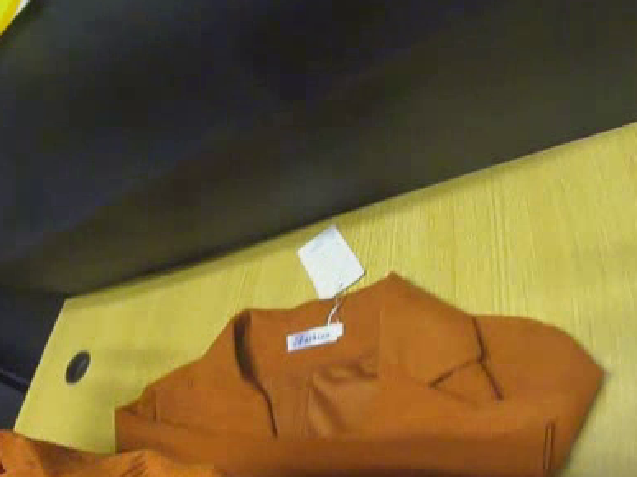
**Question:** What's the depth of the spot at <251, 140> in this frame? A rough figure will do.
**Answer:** 40cm.

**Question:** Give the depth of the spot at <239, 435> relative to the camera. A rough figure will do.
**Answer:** 41cm.

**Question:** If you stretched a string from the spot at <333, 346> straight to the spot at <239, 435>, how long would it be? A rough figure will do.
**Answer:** 11cm.

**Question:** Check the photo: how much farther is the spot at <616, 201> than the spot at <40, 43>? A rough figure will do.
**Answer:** 8cm.

